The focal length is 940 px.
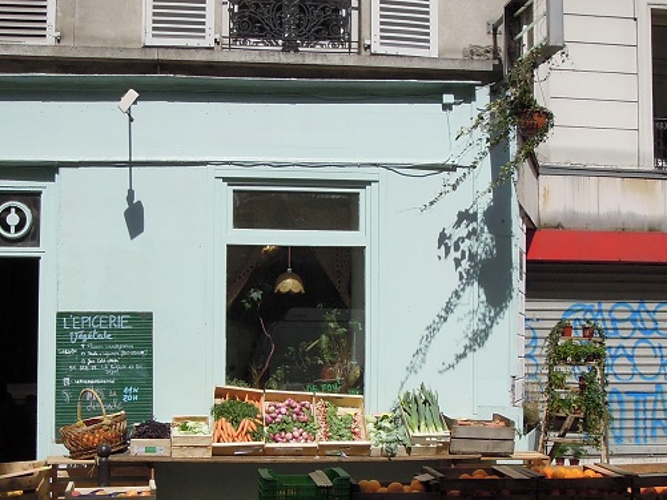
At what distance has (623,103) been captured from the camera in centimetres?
1182

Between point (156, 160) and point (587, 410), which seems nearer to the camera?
point (156, 160)

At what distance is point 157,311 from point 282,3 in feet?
10.8

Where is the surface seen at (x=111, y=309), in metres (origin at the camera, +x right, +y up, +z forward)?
(-2.08, -0.55, 8.66)

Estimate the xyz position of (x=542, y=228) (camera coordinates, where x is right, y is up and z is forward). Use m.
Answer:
(2.43, 0.25, 11.21)

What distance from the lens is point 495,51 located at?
31.7 ft

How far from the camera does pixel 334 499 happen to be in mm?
6114

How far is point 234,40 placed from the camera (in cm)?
928

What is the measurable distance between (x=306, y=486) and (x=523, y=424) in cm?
417

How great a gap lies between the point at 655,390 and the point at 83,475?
7.08m

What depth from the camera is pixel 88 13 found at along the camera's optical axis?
9037 mm

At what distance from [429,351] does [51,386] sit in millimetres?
3616

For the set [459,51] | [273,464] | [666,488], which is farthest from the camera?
[459,51]

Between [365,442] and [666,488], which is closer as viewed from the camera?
[666,488]

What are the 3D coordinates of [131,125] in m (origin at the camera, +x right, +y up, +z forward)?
(-1.92, 1.18, 8.85)

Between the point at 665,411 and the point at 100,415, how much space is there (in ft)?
22.8

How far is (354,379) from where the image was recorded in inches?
360

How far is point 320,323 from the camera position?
30.3 ft

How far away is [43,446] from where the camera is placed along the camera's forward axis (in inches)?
333

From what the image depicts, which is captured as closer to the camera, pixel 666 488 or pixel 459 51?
pixel 666 488

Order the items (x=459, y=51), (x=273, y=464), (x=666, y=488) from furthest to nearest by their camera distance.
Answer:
(x=459, y=51)
(x=273, y=464)
(x=666, y=488)

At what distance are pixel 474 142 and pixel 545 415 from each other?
361 cm

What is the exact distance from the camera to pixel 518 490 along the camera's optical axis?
636cm
